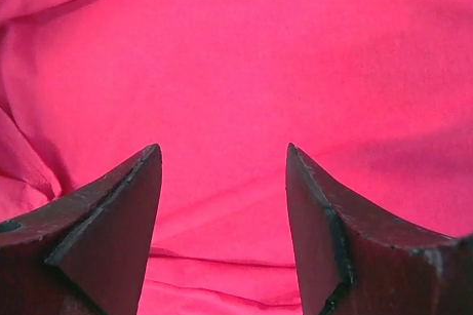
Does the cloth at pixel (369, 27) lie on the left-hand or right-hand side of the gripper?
right
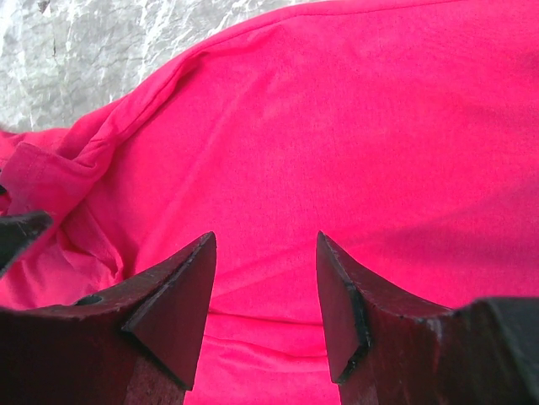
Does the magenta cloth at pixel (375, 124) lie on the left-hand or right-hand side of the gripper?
right
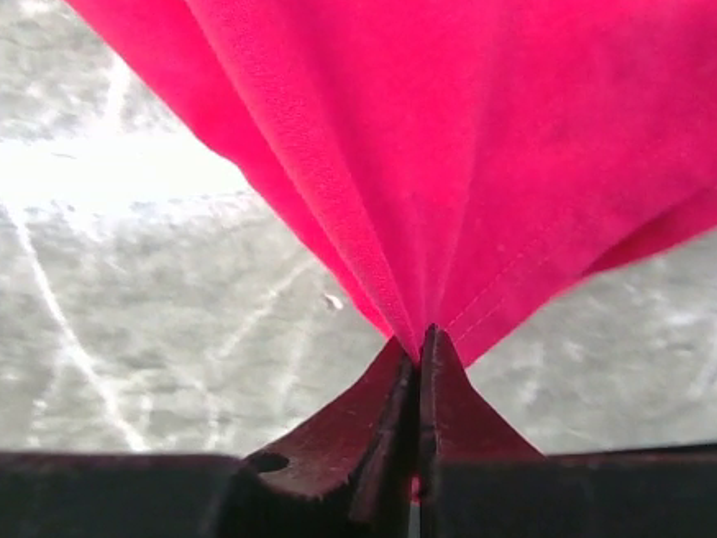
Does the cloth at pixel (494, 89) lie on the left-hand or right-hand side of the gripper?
right
